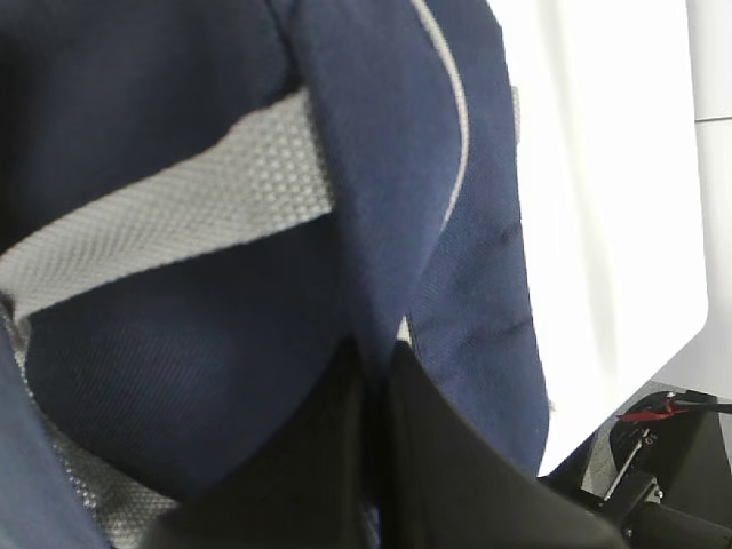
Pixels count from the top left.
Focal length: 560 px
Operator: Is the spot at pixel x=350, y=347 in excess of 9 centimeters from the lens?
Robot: yes
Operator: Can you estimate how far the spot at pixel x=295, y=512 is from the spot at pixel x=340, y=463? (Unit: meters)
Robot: 0.014 meters
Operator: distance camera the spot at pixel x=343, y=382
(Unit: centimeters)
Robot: 9.6 centimeters
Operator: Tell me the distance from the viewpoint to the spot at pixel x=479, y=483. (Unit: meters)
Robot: 0.068 meters
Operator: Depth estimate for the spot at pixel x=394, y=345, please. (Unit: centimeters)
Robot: 11.0 centimeters
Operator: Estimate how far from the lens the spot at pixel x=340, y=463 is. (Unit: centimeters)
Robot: 7.2 centimeters
